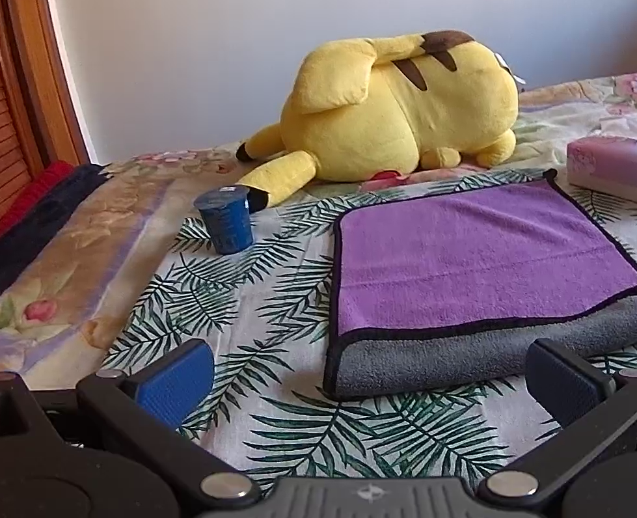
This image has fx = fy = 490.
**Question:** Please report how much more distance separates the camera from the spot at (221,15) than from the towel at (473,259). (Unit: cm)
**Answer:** about 112.7 centimeters

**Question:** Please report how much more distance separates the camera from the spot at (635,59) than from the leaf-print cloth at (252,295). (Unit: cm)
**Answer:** about 101.2 centimeters

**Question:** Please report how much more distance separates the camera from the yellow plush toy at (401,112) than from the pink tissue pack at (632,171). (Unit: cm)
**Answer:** about 23.6 centimeters

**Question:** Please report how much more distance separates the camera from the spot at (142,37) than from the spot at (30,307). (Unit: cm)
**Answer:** about 109.7 centimeters

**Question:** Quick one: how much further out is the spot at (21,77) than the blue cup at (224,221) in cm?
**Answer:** about 21.5 centimeters

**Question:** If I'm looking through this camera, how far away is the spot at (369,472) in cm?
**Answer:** about 27.1 centimeters

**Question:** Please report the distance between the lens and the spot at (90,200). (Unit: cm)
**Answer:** about 80.2 centimeters

